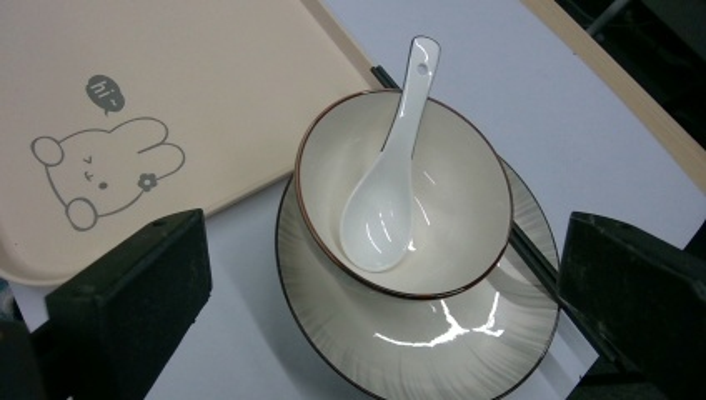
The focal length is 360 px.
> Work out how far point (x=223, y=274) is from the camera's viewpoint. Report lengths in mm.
211 mm
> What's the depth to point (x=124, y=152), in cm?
22.5 cm
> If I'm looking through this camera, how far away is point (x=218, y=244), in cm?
21.8 cm
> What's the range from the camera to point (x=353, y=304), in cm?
21.6 cm
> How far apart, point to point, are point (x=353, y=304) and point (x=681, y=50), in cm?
184.0 cm
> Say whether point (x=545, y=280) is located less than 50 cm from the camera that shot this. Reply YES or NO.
YES
